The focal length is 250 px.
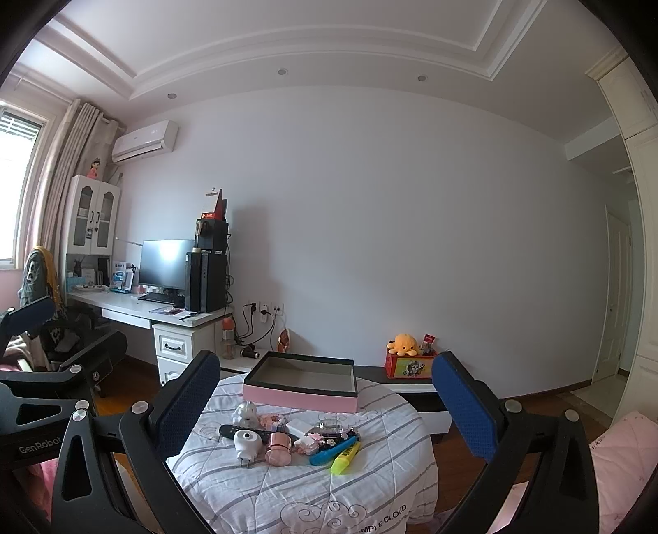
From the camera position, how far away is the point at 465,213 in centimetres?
158.3

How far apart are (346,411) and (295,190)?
4.878 feet

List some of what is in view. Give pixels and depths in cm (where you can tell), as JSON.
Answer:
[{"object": "curtain", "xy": [62, 163]}, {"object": "orange plush octopus", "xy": [405, 343], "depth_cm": 143.9}, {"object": "air conditioner", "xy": [145, 141], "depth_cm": 160.3}, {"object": "black monitor", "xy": [163, 263], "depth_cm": 158.3}, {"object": "white tabletop", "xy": [135, 308], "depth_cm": 127.0}, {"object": "red box", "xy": [409, 366], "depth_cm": 142.3}]

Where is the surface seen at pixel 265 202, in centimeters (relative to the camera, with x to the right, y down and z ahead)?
(-40.6, -55.4, 168.6)

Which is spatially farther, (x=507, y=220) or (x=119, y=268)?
(x=119, y=268)

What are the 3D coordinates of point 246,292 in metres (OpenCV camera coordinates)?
(-0.528, 0.075, 1.699)

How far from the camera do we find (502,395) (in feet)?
5.148

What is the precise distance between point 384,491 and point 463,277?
63.79 inches

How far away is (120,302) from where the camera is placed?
4.387 feet

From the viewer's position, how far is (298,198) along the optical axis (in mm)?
1669

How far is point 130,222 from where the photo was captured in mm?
1795

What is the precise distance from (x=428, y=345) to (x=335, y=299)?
706mm

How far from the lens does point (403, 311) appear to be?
162.5 centimetres

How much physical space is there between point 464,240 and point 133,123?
346.4 cm

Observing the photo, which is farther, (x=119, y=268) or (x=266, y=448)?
(x=119, y=268)

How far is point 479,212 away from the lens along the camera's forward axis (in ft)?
5.163

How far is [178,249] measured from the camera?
1577 mm

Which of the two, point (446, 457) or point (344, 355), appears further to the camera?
point (344, 355)
